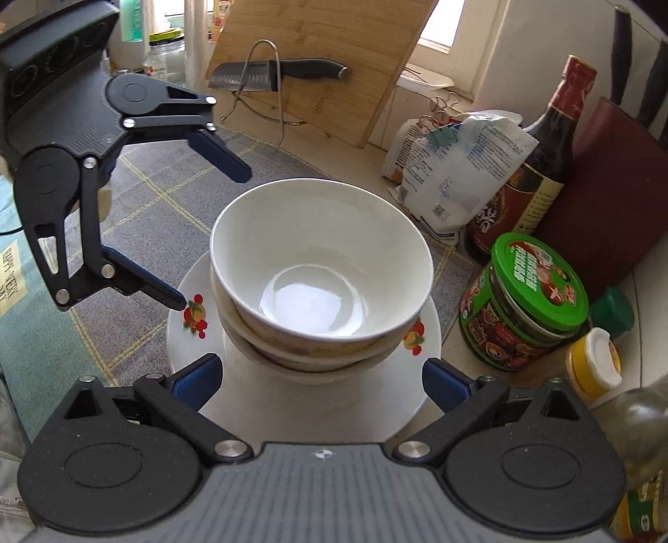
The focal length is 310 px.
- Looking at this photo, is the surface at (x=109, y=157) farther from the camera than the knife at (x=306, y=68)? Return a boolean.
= false
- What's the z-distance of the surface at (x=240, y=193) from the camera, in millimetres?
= 333
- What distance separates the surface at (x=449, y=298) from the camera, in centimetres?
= 27.9
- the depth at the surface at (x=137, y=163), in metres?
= 0.357
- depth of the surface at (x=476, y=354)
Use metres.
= 0.248
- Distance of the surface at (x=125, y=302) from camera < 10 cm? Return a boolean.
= false
